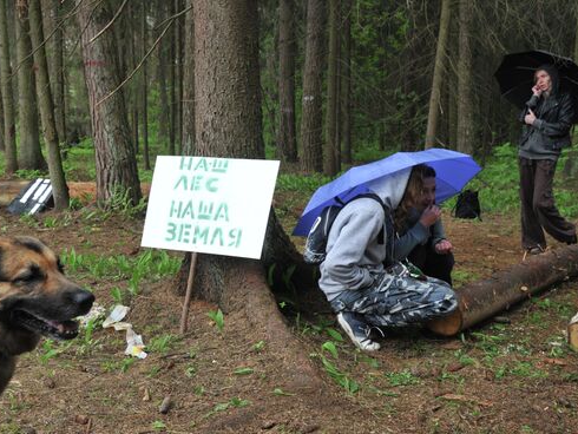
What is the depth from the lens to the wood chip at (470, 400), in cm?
351.2
